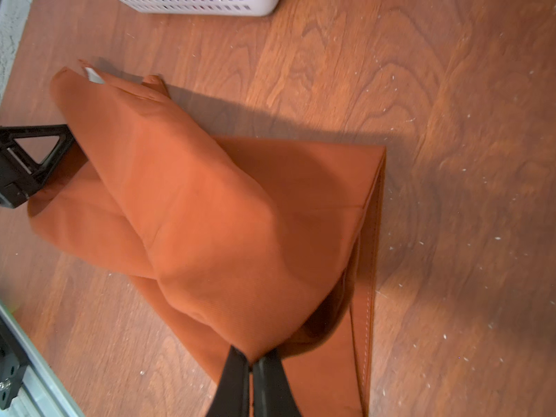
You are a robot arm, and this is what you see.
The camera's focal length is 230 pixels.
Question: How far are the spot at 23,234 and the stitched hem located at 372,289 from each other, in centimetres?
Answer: approx 46.3 centimetres

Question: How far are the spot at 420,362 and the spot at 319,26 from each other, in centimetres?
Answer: approx 24.2 centimetres

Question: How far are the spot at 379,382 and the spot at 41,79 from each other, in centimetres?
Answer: approx 56.2 centimetres

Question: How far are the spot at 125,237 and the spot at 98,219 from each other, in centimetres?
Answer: approx 4.6 centimetres

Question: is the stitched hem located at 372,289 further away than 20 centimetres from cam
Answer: Nope.

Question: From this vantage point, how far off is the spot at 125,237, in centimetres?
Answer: I'd estimate 22.9 centimetres.

